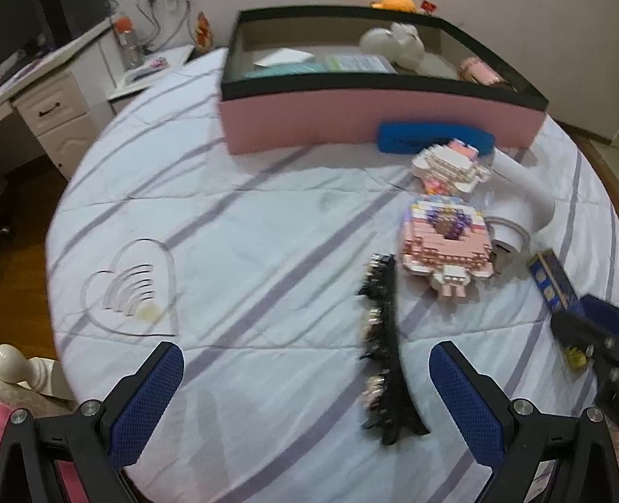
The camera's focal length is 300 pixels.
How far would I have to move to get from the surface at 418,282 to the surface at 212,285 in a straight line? 4.2 in
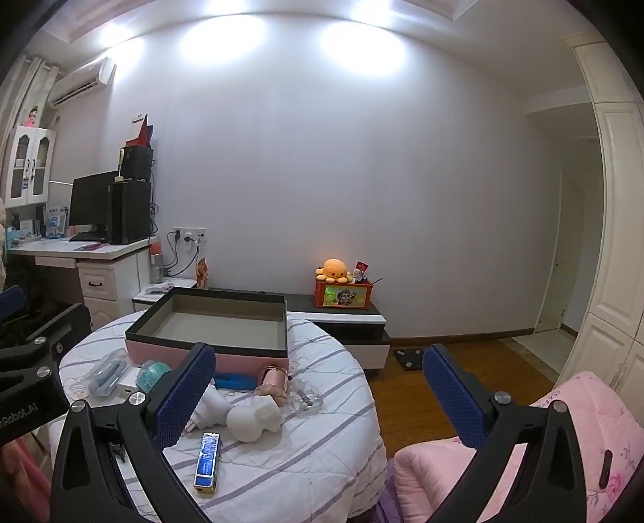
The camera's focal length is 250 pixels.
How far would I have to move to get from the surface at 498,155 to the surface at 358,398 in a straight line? 89.9 in
